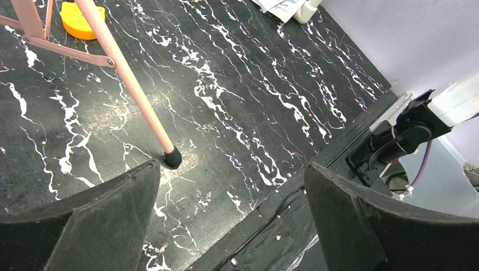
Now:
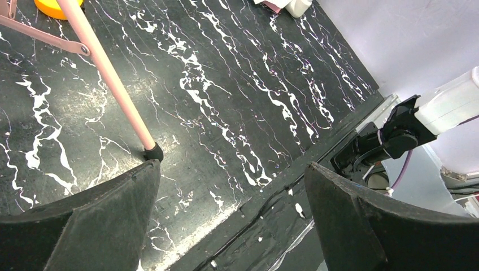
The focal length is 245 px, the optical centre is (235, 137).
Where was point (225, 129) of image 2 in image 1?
[239, 132]
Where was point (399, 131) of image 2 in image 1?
[412, 123]
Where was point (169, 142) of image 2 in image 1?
[187, 146]
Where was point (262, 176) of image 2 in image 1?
[278, 176]
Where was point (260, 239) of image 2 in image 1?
[278, 237]
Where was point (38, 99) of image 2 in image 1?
[68, 111]
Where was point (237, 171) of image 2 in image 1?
[252, 172]
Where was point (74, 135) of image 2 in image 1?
[100, 142]
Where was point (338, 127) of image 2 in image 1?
[351, 127]
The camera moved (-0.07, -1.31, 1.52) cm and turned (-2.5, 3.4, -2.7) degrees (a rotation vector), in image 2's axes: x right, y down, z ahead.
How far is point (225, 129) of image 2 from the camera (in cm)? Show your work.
Same point in image 1: (239, 132)
Lens distortion: small
With the camera's turn undone = (239, 132) rotated by (2.5, -3.4, 2.7) degrees = (225, 121)
Disparity in y = 121 - 129 = -8 px, too small to triangulate
Depth ≈ 39.2 cm
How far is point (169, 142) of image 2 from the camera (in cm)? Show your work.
Same point in image 1: (187, 146)
Lens distortion: small
With the camera's turn undone = (187, 146) rotated by (2.5, -3.4, 2.7) degrees = (172, 133)
Disparity in y = 133 - 142 = -9 px, too small to triangulate
Depth ≈ 34.1 cm
